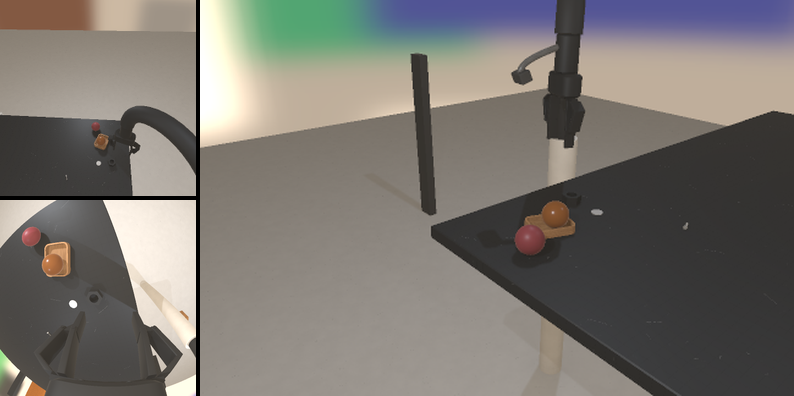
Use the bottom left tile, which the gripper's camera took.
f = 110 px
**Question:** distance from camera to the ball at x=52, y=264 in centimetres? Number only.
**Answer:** 22.3

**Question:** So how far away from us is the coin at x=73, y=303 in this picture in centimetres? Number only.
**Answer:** 31.5

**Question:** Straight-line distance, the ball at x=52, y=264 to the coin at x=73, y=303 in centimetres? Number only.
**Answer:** 13.5

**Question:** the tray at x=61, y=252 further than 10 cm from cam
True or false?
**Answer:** True

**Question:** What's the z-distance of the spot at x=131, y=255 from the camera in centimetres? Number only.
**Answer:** 107.5

